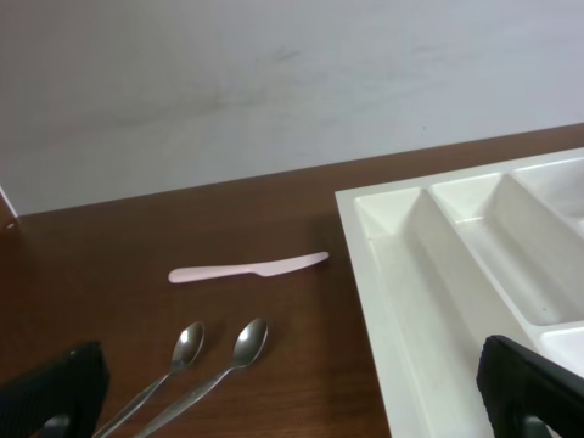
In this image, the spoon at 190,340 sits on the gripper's left.
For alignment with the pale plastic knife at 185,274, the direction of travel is left.
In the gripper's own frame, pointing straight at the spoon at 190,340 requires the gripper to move down.
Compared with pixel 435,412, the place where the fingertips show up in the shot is higher.
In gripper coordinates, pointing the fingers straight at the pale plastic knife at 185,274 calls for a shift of 121 mm left and 172 mm down.
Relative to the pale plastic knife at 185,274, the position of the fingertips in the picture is lower.
